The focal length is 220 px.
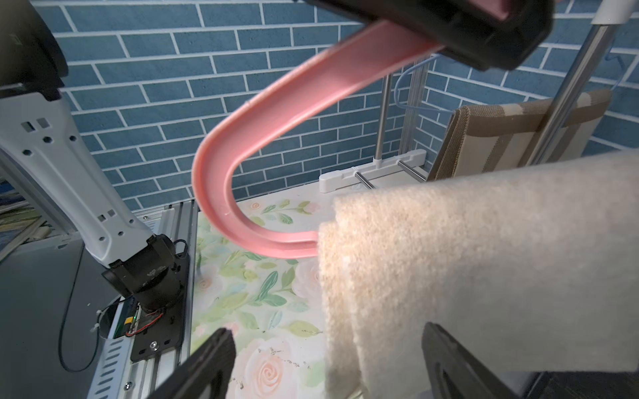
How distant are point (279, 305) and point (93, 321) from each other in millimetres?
334

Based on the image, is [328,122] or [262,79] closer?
[262,79]

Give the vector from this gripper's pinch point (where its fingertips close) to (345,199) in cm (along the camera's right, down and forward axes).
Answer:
(1.1, -5.4, 2.3)

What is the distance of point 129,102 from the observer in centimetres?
49.6

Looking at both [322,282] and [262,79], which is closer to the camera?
[322,282]

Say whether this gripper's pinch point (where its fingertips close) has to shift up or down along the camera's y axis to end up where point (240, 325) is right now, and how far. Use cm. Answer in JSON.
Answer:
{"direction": "down", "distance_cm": 14.0}

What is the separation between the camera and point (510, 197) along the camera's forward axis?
11.2cm

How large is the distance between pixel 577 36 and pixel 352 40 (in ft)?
1.890

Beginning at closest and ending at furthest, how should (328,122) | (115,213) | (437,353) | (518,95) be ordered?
(437,353), (115,213), (518,95), (328,122)

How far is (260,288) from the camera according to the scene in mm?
439

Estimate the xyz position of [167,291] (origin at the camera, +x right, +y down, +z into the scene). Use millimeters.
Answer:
(-277, 142, 401)

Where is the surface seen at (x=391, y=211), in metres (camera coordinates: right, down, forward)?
(0.034, 0.002, 0.110)

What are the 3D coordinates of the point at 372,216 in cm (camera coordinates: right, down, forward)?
(2.5, 0.5, 11.0)

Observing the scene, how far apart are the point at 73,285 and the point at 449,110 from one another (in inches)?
38.59

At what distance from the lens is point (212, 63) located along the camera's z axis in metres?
0.510

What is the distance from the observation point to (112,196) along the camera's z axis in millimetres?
286

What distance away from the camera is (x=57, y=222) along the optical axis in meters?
0.543

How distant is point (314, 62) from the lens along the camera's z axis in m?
0.080

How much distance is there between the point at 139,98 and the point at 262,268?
44.5 cm

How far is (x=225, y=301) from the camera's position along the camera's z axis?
422 mm

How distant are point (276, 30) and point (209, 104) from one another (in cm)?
22.7

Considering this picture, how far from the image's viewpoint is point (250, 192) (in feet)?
2.355

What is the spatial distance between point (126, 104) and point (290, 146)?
387 millimetres

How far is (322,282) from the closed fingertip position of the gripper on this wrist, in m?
0.022

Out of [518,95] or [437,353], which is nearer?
[437,353]

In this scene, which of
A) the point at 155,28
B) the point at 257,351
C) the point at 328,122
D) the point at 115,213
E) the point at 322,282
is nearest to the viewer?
the point at 322,282

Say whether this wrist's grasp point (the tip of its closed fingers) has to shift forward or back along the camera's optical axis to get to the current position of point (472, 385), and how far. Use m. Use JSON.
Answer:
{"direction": "back", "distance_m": 0.034}
